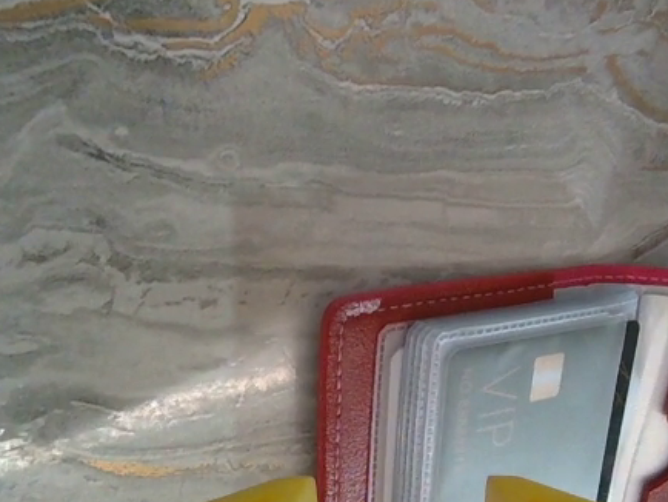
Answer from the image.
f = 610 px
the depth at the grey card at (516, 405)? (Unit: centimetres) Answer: 12.9
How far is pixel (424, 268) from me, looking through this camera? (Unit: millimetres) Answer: 127
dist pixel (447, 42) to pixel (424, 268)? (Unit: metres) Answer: 0.045
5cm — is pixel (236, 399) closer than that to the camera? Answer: no
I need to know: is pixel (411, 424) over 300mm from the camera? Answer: no
